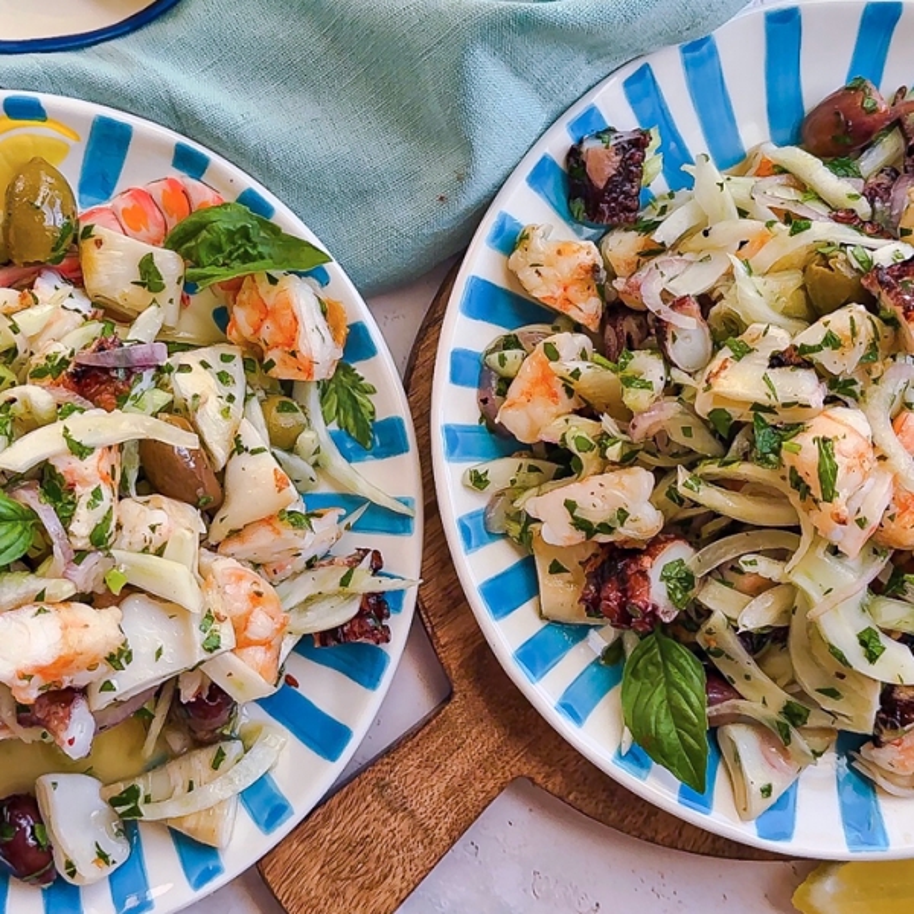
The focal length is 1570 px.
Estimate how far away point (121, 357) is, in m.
0.464
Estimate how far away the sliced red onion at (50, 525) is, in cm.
44.5
